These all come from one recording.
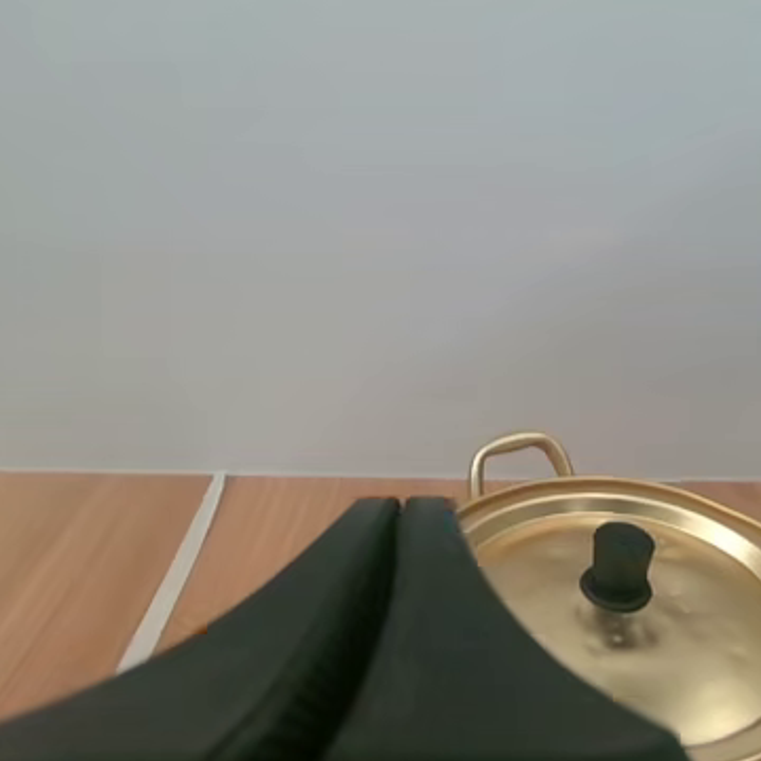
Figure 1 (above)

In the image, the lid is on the right.
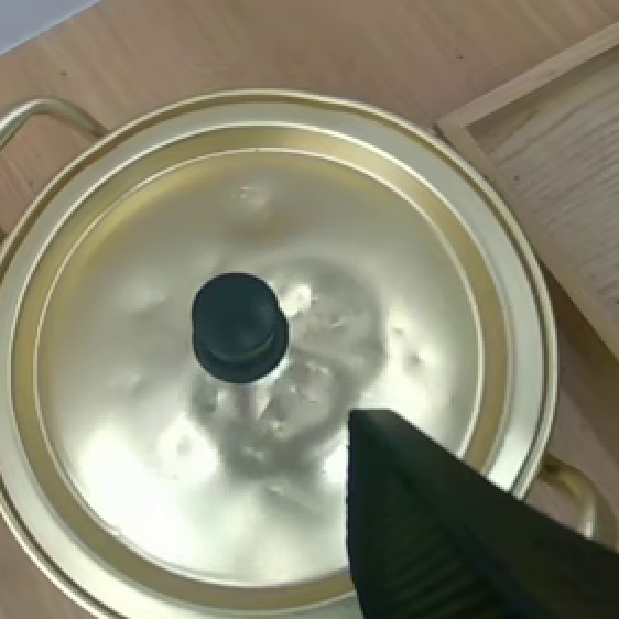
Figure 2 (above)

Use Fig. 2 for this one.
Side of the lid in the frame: left.
